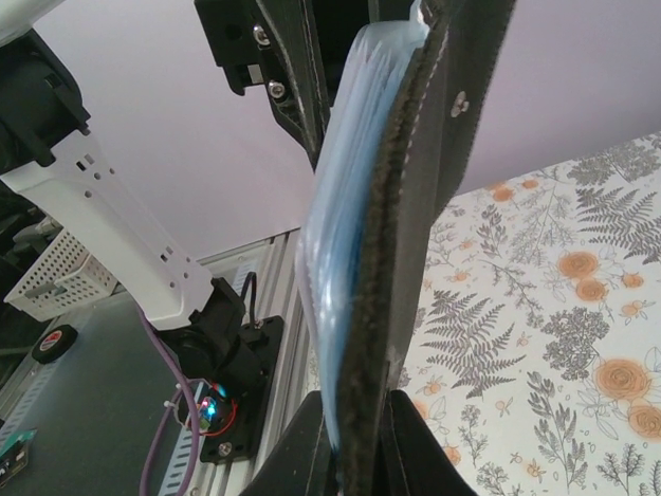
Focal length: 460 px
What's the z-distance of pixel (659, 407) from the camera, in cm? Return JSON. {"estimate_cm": 34.5}
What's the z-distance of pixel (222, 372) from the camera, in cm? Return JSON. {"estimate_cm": 50.4}
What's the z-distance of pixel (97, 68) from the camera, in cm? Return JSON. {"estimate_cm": 65.6}
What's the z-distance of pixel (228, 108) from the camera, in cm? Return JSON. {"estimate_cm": 67.5}
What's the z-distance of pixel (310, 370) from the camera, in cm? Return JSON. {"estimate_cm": 54.2}
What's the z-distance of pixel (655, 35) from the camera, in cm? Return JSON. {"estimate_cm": 55.0}
